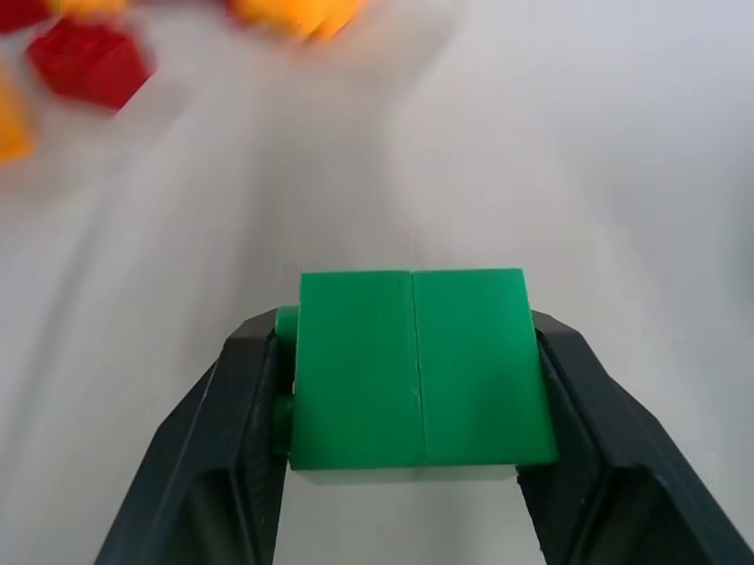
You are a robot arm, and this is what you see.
Prompt: real length of the green block near (483, 387)?
[A] 7 millimeters [B] 19 millimeters [C] 31 millimeters [D] 11 millimeters
Response: [C]

Prompt: The green block near (483, 387): how wide in millimeters?
Response: 19 millimeters.

Prompt: what depth is the green block near (483, 387) at
[A] 72 millimeters [B] 51 millimeters
Response: [A]

